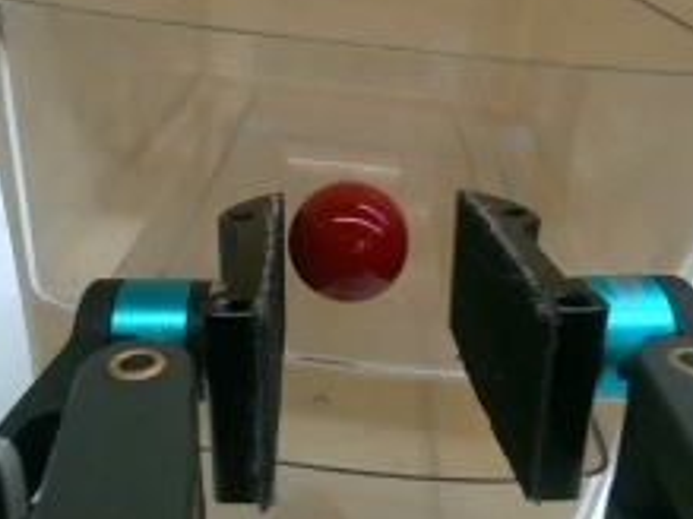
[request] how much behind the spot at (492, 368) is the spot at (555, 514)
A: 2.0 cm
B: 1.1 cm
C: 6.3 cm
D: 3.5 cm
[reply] C
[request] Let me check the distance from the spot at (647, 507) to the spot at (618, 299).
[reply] 2.2 cm
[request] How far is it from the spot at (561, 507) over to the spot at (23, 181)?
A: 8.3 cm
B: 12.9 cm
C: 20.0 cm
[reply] B
